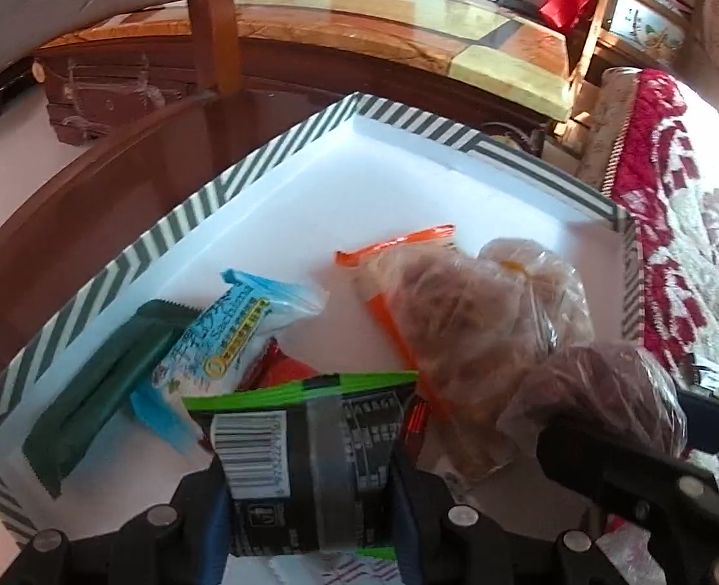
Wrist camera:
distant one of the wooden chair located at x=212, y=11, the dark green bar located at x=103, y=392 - The wooden chair
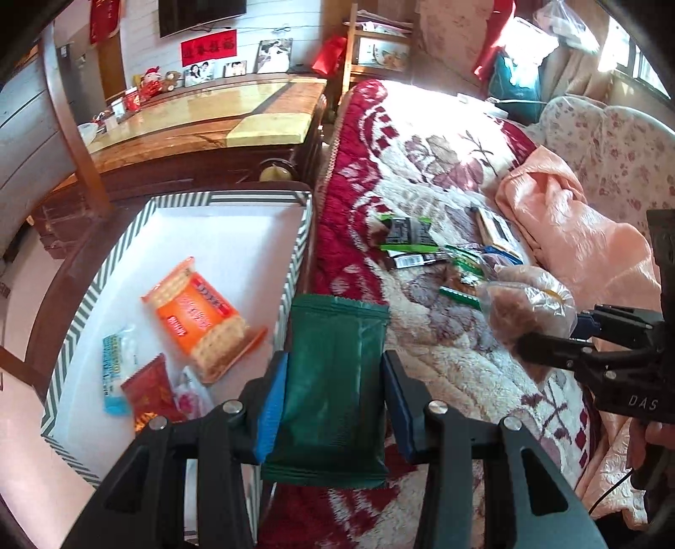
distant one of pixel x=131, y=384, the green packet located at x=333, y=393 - Pixel x=131, y=384
